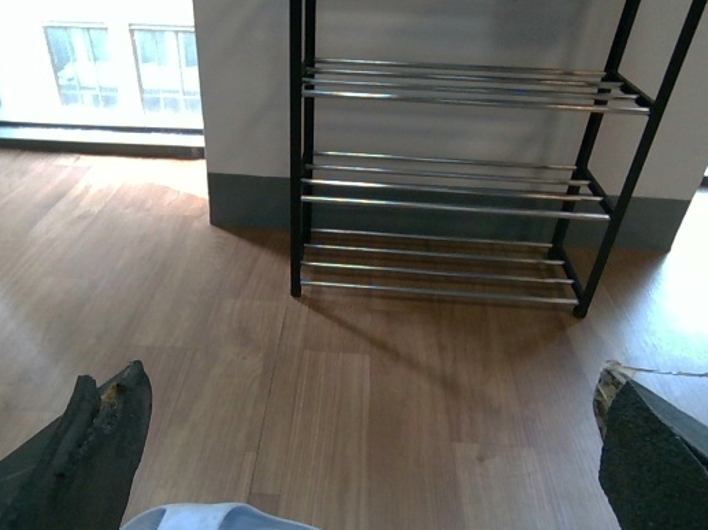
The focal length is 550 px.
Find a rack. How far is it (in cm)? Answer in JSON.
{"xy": [363, 255], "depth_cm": 109.4}
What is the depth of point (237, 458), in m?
0.676
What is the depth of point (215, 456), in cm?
67.7
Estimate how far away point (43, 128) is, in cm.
158.1
